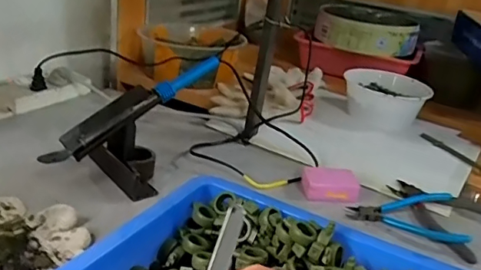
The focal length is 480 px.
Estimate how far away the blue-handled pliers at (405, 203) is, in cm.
65.9
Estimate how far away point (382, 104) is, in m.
0.94
